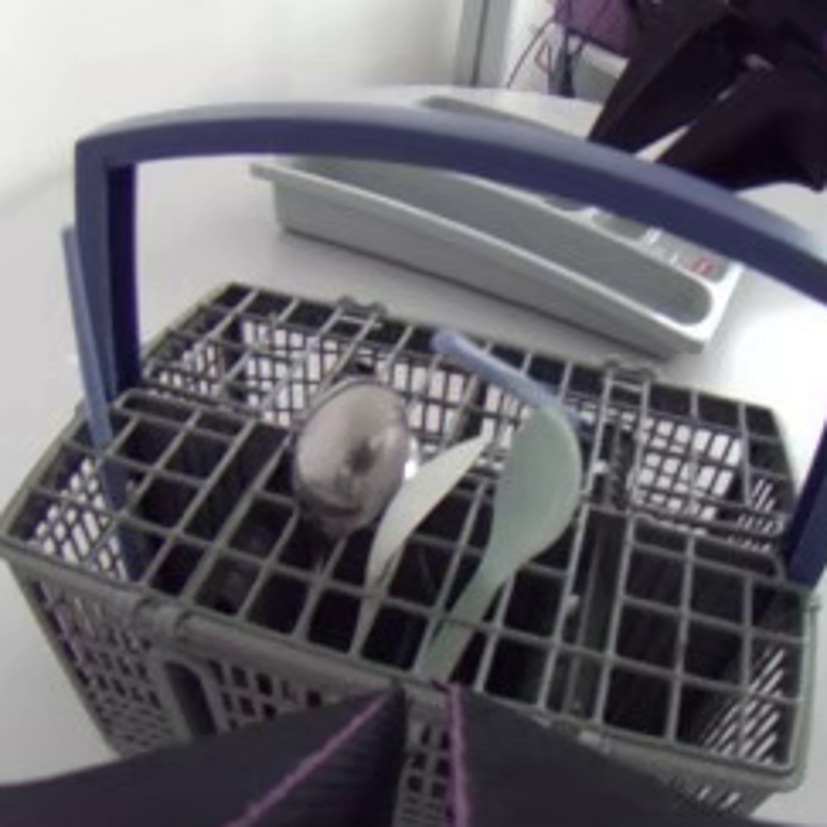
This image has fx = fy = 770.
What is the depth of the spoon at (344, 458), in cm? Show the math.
Physical size ≈ 3.3 cm
Endpoints: (294, 475), (414, 435)
Apparent size = √((414 - 294)² + (475 - 435)²) = 126 px
Distance from the camera = focal length × physical size / apparent size = 770 × 3.3 / 126 = 20.2 cm
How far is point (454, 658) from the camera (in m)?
0.18
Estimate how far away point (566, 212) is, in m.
0.54
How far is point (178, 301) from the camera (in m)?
0.48
